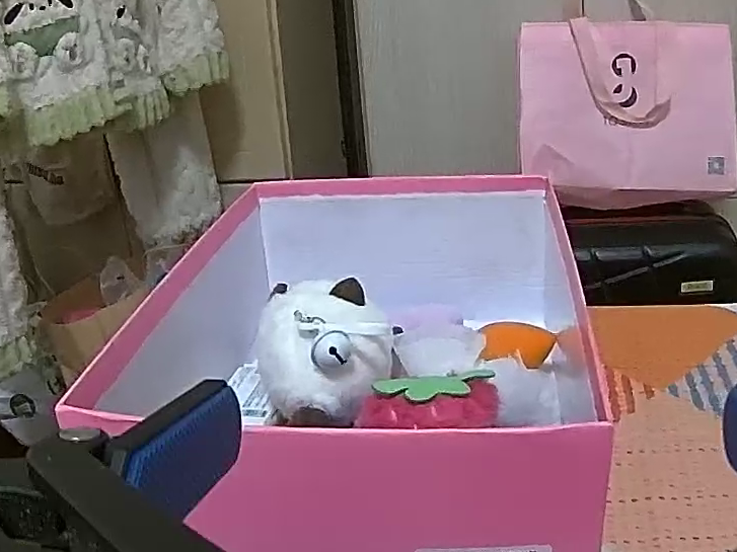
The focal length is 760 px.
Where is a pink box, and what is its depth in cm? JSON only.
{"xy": [326, 511], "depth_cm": 24.9}
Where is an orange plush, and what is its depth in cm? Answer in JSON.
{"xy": [513, 333], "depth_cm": 44.9}
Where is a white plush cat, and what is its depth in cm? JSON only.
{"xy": [321, 342], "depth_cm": 35.5}
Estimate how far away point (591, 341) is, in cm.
29.3
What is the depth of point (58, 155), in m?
1.269
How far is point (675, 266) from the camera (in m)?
1.017
